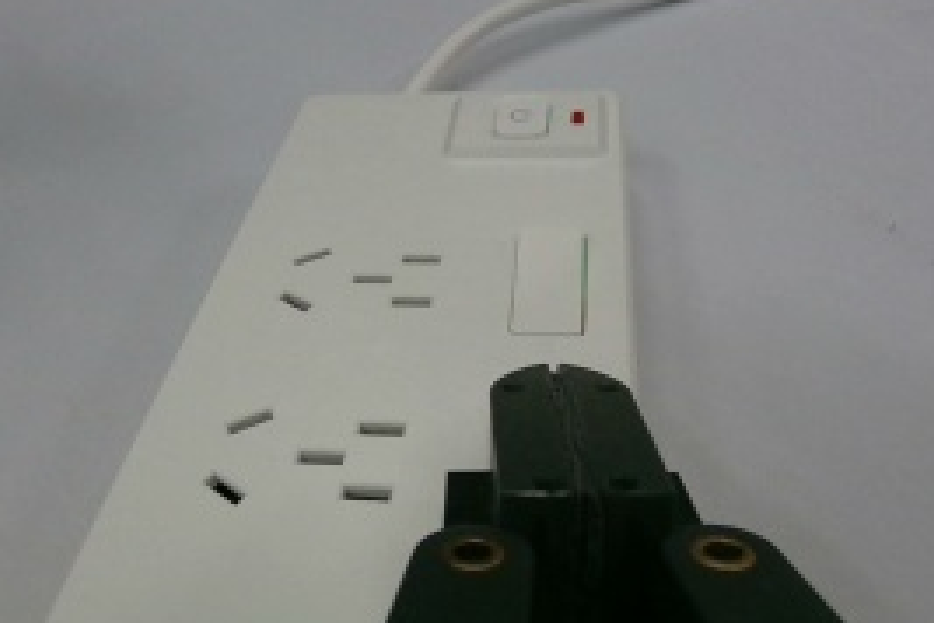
Input: Sweeping upward from the bottom border of the picture, would the main switch located at <529, 124> be reached before the strip?
Output: no
Input: To shift a zoomed-in viewing window from the rocker switch located at <550, 281> over to the strip, would the window move right or left?
Output: left
Input: Assuming the lens faces north, is the rocker switch located at <550, 281> east or west of the strip?
Output: east
Input: If you scatter-plot the objects' pixel coordinates on matplotlib's default y-up axes without inverting them, which of the main switch located at <529, 124> or the strip is plotted higher?
Output: the strip
